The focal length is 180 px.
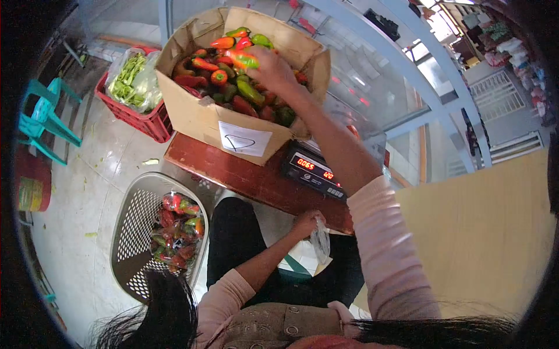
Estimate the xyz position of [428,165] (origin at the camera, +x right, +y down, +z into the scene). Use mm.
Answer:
(1562, -68, 1526)

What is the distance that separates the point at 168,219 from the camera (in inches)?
26.55

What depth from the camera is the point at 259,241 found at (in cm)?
47.0

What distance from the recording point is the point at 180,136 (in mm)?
464

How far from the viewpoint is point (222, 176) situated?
496 mm

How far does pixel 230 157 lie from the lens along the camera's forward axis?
514mm

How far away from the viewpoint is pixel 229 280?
0.33 m

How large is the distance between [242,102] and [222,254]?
1.276 ft

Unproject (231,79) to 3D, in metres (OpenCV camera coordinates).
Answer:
(-0.142, -0.233, 0.397)

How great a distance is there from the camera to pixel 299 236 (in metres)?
0.46

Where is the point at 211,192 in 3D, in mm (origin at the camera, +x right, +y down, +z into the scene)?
(-391, 111, 860)

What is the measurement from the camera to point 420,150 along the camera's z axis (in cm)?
156.5

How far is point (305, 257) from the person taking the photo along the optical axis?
0.91 meters
